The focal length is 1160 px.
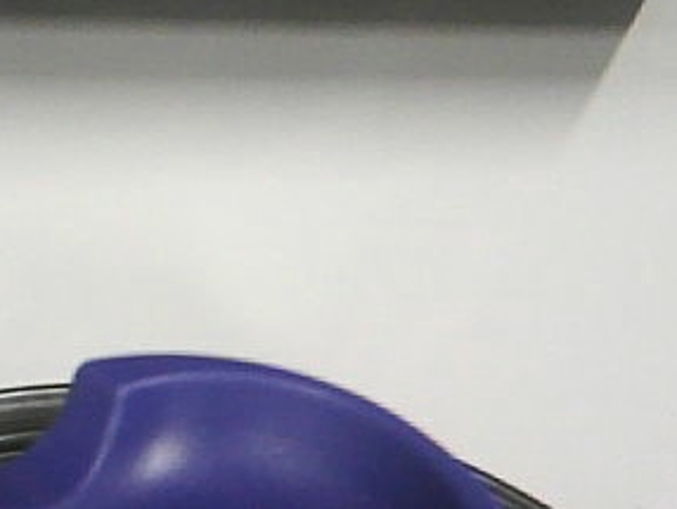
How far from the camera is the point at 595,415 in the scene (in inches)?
21.66

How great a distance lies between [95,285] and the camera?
16.24 inches

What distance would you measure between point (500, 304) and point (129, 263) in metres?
0.167

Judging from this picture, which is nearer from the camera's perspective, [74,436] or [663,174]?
[74,436]

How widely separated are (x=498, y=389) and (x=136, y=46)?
0.229 meters

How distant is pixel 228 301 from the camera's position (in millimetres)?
441

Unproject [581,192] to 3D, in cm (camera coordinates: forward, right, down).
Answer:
(49.6, 9.9, -2.5)

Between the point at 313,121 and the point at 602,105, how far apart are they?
12.7 cm

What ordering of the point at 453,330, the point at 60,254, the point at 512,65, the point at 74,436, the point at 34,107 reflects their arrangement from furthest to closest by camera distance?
1. the point at 453,330
2. the point at 512,65
3. the point at 60,254
4. the point at 34,107
5. the point at 74,436

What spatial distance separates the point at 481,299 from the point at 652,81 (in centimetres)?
11.0

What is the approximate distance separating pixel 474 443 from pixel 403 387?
5.2 cm

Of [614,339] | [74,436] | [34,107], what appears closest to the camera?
[74,436]

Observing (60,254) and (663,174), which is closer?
(60,254)

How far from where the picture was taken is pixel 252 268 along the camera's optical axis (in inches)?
17.30

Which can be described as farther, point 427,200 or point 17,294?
point 427,200

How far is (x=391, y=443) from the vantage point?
0.122 meters

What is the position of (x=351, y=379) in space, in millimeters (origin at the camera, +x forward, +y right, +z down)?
(481, 5, 52)

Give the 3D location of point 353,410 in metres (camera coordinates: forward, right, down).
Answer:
(0.125, 0.002, 0.017)

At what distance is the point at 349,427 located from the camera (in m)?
0.124

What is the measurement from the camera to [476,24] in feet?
1.455

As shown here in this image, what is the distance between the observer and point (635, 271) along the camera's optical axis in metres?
0.525

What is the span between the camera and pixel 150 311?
1.401 feet

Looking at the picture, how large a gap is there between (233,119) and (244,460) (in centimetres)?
30.0
